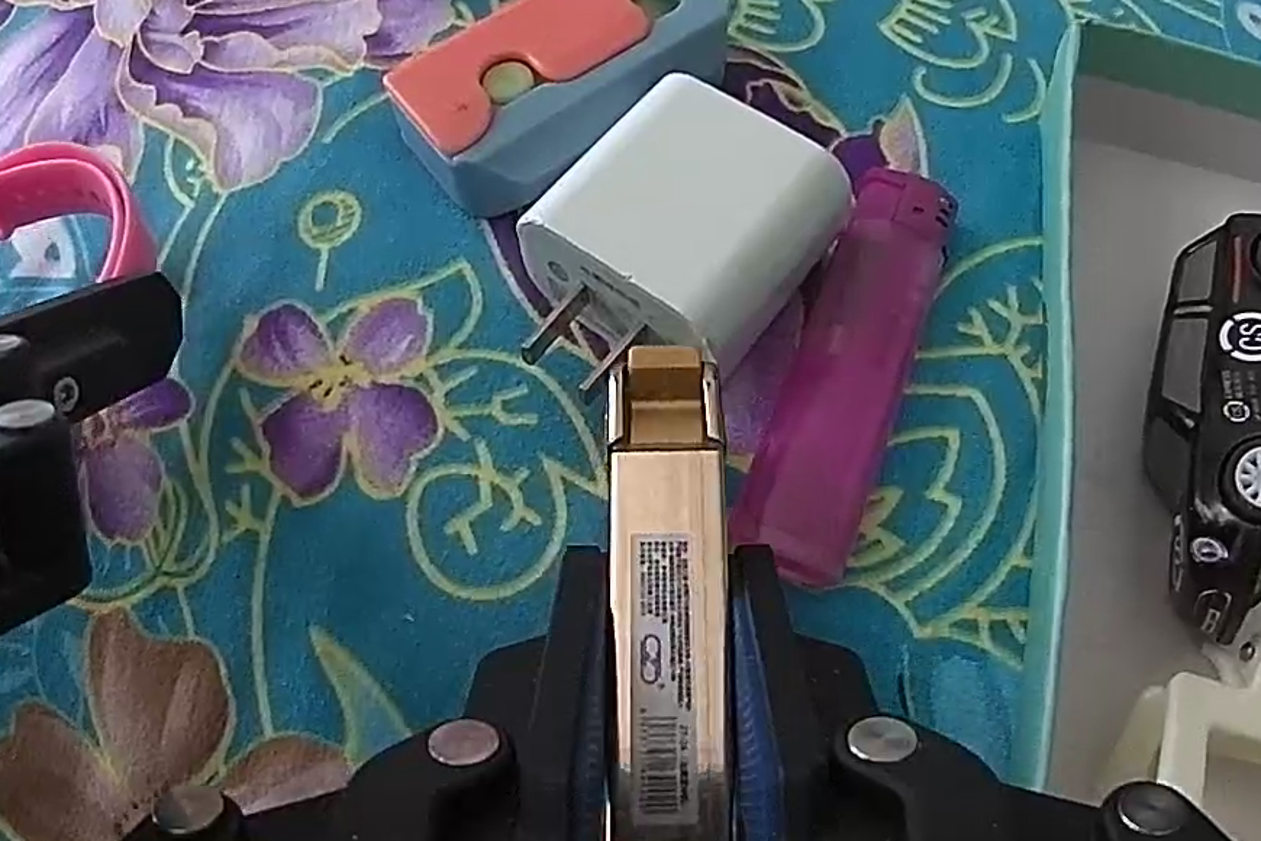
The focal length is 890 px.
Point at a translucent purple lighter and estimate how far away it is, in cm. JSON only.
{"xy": [800, 502], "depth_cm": 13.4}
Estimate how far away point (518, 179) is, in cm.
16.4
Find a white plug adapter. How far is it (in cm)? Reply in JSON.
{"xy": [696, 215], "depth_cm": 14.2}
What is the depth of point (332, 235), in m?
0.171
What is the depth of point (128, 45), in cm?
20.7
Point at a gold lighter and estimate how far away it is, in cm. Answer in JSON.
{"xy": [671, 692], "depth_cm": 9.9}
